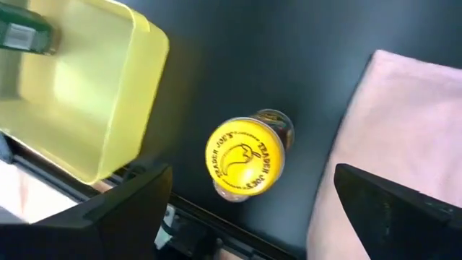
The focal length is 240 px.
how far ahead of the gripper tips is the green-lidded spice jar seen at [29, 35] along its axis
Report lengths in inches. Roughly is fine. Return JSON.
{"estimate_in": 9}
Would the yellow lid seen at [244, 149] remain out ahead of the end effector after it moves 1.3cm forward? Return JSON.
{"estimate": true}
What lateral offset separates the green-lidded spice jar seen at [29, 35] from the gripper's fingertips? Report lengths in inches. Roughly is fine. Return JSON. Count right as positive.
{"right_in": -10}
